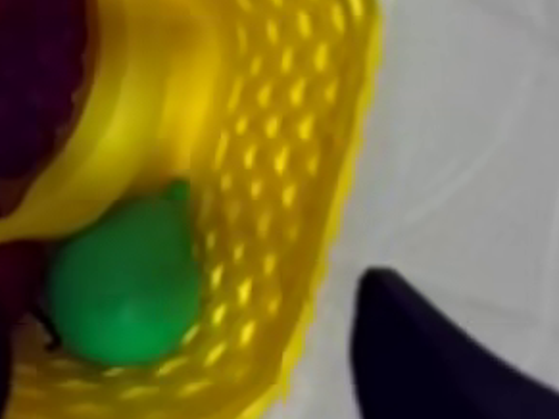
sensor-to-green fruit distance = 29 centimetres
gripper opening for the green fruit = 6 centimetres
